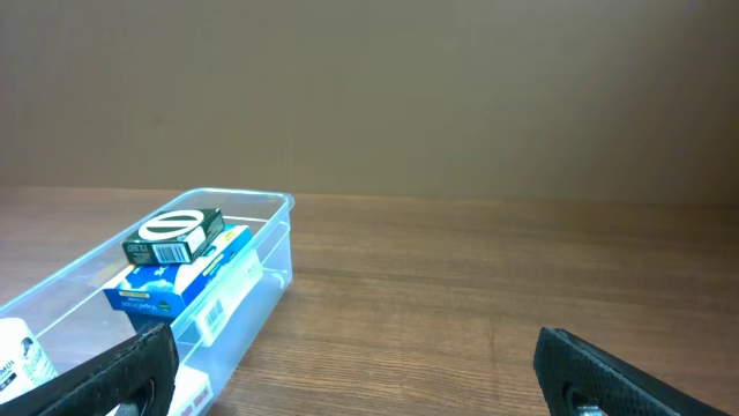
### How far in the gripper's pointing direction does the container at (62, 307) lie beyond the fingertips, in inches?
Approximately 6 in.

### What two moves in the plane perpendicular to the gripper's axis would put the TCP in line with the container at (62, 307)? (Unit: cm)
Left by 23 cm and down by 12 cm.

